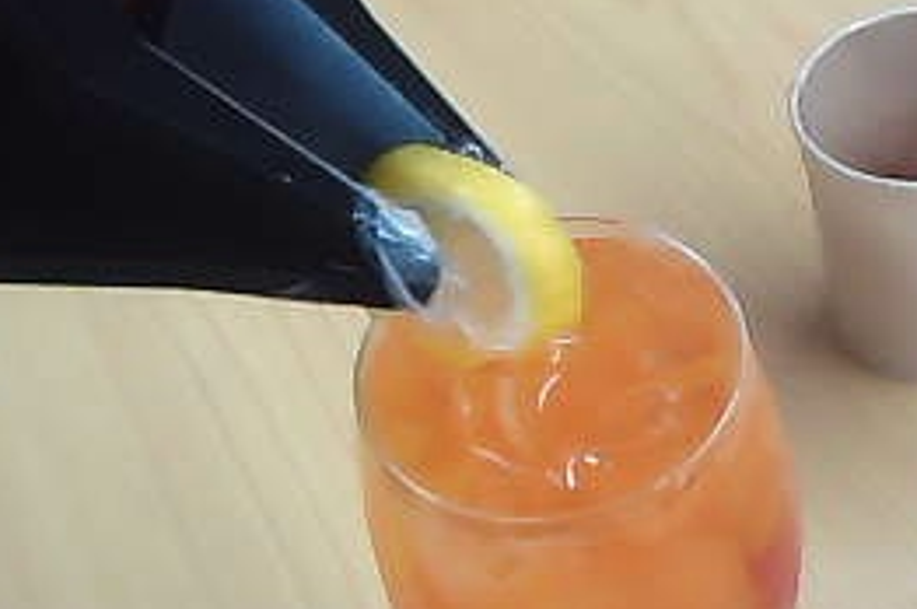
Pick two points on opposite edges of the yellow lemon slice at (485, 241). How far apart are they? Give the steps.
Real size ≈ 3.5 cm
Edge pixels: (444, 152), (533, 346)
Apparent size = √((533 - 444)² + (346 - 152)²) = 213 px
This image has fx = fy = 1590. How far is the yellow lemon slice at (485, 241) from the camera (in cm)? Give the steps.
Distance = focal length · real size / apparent size = 1590 · 3.5 / 213 = 26.1 cm
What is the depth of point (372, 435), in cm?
25.4
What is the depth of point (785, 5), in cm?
62.0
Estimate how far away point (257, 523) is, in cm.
49.9
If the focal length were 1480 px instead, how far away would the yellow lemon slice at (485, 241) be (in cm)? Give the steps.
Distance = focal length · real size / apparent size = 1480 · 3.5 / 213 = 24.3 cm
